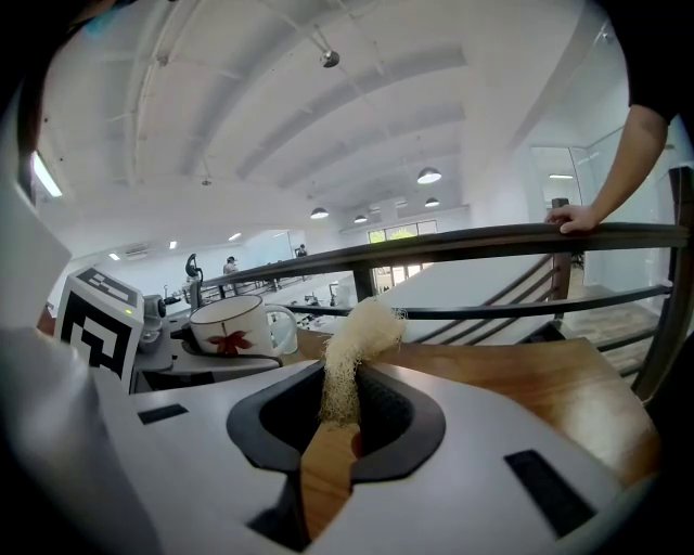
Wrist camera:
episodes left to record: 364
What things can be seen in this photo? There is a mug, a brush with a wooden handle, a cube with a black and white pattern, a railing, ceiling lamps and a person's arm.
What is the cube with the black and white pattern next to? It is to the left of the mug.
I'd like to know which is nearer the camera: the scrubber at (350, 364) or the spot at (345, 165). The scrubber at (350, 364)
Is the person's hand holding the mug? No, the hand is resting on the dark railing.
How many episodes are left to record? There are 364 episodes left to record.
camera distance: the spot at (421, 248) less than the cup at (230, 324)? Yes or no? No
